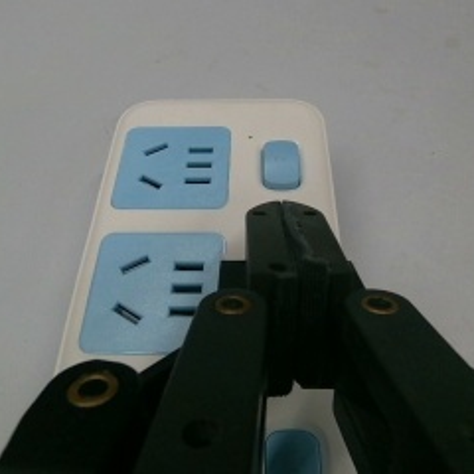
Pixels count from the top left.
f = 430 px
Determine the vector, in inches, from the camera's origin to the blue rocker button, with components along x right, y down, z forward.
0.4, -0.9, 5.0

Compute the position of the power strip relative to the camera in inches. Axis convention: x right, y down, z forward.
-0.9, -0.3, 4.8

